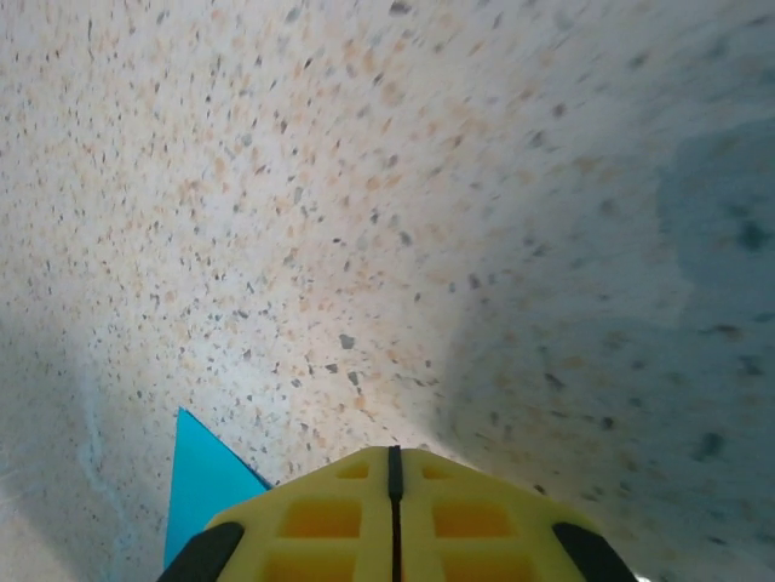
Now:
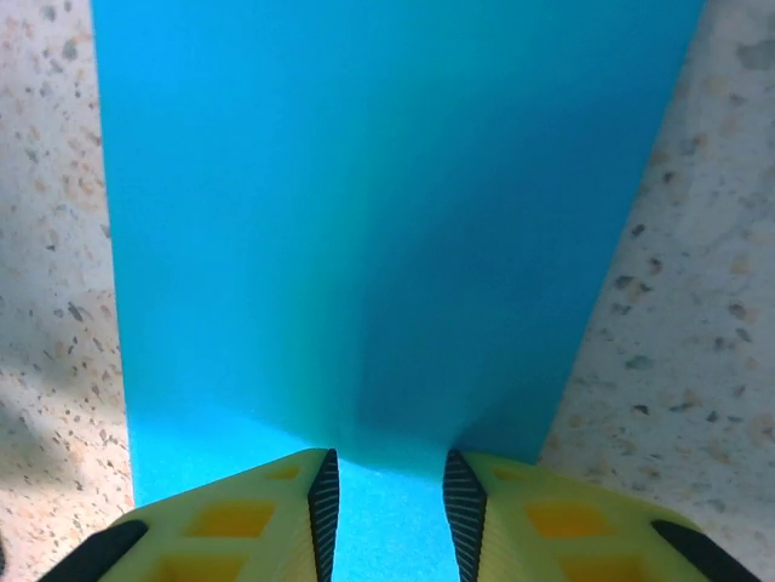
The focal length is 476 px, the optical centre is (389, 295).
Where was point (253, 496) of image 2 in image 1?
on the gripper
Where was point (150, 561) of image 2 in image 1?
on the gripper
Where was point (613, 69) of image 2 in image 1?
out of view
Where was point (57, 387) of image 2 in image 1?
out of view
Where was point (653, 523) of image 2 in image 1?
on the gripper
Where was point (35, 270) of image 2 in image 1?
out of view
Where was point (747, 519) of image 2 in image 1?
out of view
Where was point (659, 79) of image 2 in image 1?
out of view
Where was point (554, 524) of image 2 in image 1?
on the gripper
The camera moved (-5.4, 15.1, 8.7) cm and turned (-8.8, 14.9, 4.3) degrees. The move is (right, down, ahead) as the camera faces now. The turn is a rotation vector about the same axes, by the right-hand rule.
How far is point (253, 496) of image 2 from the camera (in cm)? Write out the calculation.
Match in image 1: it moves with the camera, so can't triangulate
Depth by eye ~ 7.0 cm
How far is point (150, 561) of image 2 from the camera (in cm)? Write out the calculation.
Match in image 1: it moves with the camera, so can't triangulate
Depth by eye ~ 5.5 cm
